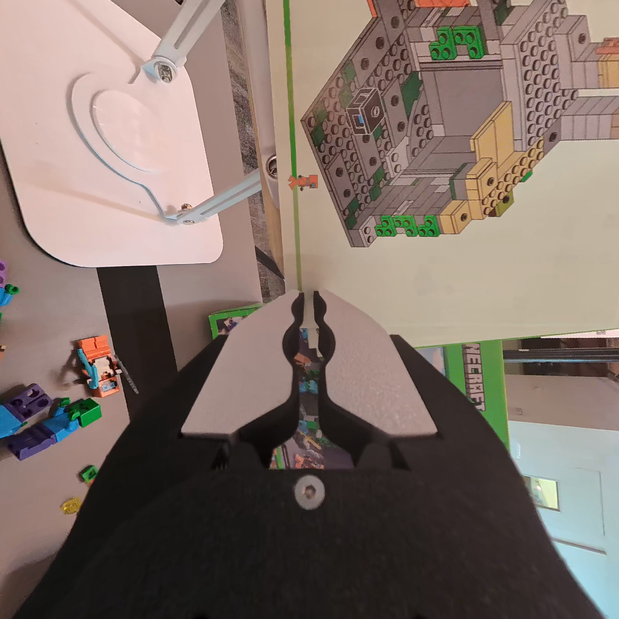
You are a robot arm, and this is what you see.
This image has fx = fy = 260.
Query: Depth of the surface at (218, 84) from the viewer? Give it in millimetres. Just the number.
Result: 333
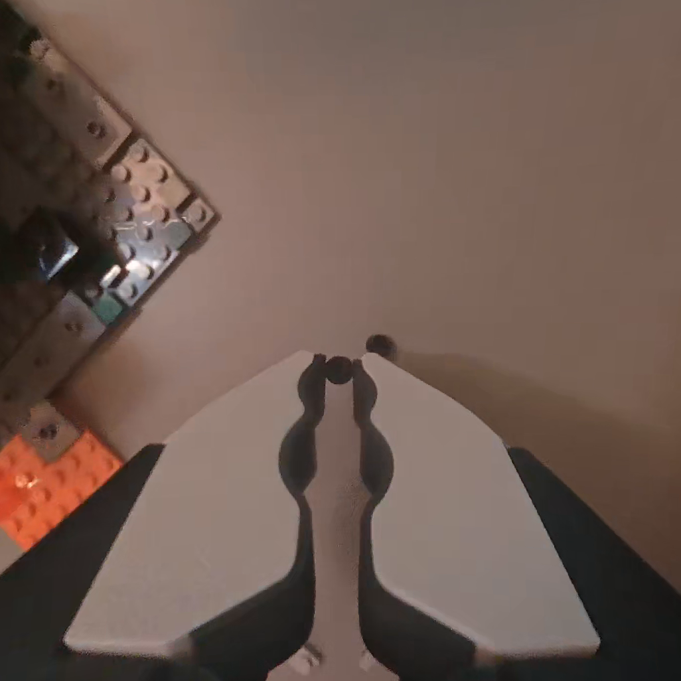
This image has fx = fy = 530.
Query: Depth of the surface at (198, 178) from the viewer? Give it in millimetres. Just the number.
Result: 170
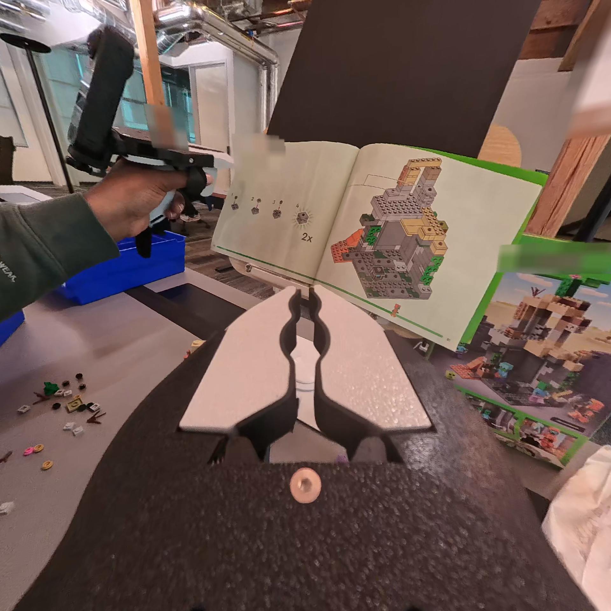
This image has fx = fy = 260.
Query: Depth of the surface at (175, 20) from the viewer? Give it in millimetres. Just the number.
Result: 3303
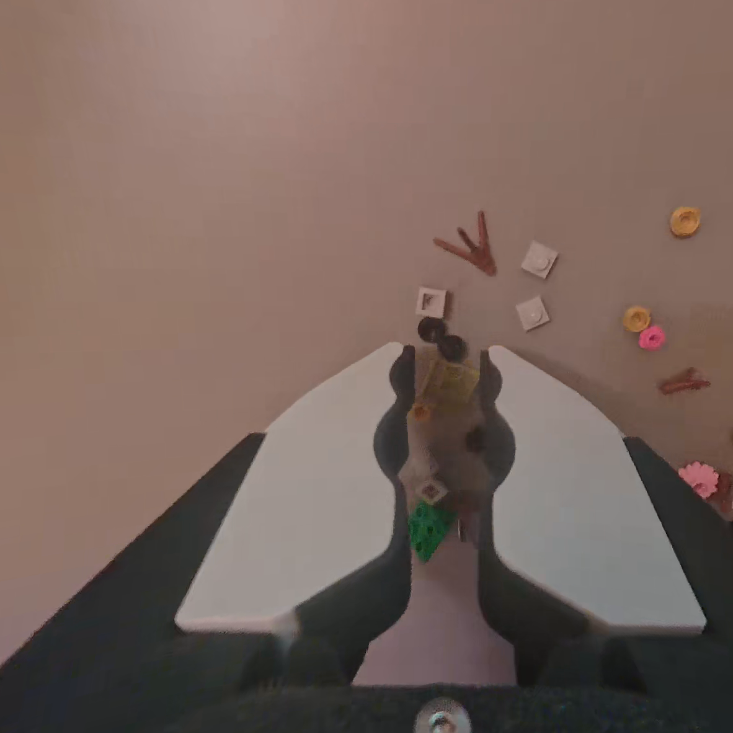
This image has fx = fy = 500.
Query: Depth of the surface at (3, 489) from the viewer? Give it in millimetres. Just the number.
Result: 201
